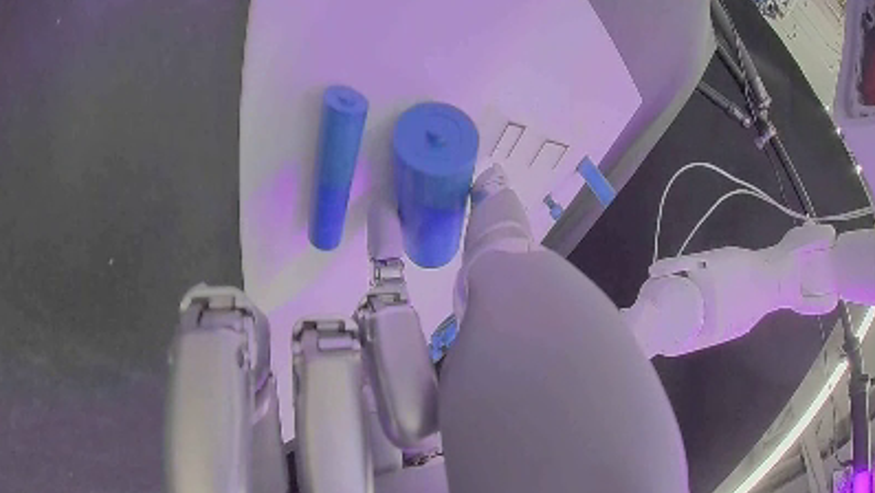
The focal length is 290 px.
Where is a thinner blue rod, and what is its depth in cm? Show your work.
Location: (337, 161)
Opposite edges: (324, 250), (347, 89)
Apparent size = sqrt((347 - 324)^2 + (250 - 89)^2) = 163 px
Actual size ≈ 4.9 cm
Distance = focal length * actual size / apparent size = 290 * 4.9 / 163 = 8.7 cm
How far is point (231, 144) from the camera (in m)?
0.07
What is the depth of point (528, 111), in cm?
15.8
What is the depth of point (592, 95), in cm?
19.4
